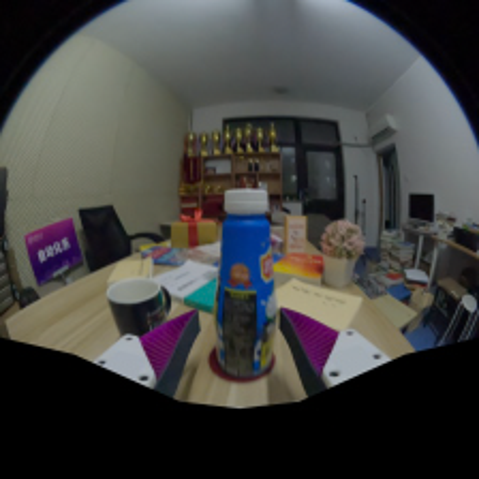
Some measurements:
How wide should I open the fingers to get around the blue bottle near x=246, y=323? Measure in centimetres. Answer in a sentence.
In reality, the blue bottle near x=246, y=323 is 4.7 centimetres wide.
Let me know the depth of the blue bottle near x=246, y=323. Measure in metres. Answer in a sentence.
Seen from the camera, the blue bottle near x=246, y=323 lies at a depth of 0.155 metres.
